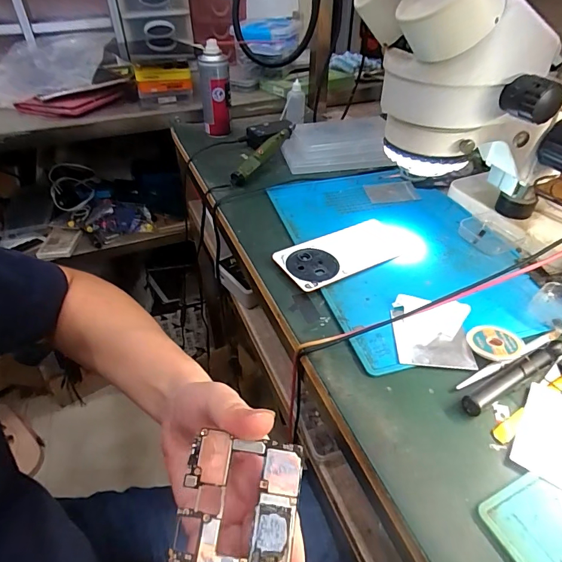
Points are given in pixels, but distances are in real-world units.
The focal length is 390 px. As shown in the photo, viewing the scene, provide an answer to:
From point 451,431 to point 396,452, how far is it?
0.163ft

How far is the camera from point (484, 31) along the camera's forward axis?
275 mm

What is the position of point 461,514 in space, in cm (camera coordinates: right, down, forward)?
(11.8, 15.3, 25.7)

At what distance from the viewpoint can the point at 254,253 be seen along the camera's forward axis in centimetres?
46.5

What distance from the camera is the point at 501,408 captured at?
0.317 metres

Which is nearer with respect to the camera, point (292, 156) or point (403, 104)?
point (403, 104)

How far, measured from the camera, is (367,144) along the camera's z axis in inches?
24.99

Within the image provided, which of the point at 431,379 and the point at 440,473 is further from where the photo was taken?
the point at 431,379

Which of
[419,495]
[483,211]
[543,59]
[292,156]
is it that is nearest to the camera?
[419,495]

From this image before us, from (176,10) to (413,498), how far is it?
107.8 cm

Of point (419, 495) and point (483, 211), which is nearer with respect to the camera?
point (419, 495)

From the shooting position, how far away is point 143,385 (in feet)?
1.065

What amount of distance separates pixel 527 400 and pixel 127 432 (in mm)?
1050

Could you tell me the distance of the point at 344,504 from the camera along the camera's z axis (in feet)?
1.318

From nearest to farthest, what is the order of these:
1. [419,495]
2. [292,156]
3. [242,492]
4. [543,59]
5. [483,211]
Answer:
[242,492], [419,495], [543,59], [483,211], [292,156]

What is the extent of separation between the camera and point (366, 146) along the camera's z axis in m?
0.635

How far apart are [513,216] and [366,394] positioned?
0.333 meters

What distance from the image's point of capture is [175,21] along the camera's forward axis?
933 mm

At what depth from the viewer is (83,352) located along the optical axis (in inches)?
14.22

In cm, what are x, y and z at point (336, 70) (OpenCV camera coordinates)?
(13.5, -51.4, 95.5)

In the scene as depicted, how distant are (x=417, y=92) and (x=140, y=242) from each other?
29.52 inches

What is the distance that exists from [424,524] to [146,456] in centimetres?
97.2

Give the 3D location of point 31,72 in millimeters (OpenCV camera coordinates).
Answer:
(-542, -453, 850)
